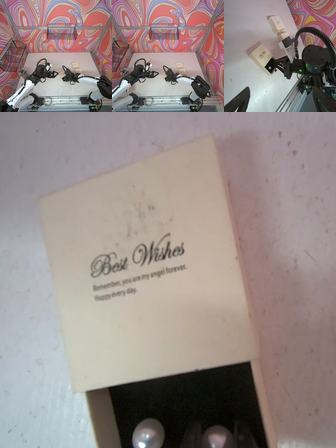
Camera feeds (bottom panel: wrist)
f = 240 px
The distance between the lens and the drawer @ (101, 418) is 11.5 cm.
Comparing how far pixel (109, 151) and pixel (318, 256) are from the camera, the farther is pixel (109, 151).
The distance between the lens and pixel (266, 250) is 11.4 cm.
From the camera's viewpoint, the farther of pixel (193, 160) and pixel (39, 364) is pixel (39, 364).
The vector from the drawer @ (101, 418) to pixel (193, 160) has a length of 11.2 cm.
